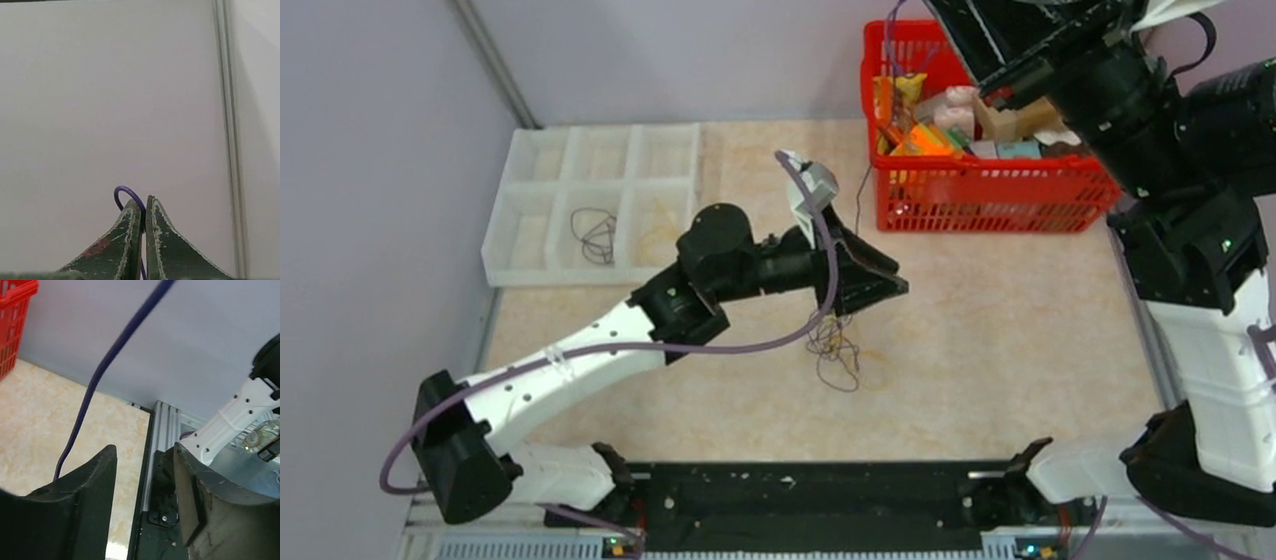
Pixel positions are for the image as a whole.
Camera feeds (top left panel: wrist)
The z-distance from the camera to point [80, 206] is 84.1 cm.
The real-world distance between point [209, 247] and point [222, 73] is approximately 49.5 cm.
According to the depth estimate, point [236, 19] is 89.1 cm from the camera.
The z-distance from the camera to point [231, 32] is 91.9 cm.
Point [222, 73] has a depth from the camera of 94.6 cm.
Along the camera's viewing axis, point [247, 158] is 96.4 cm out.
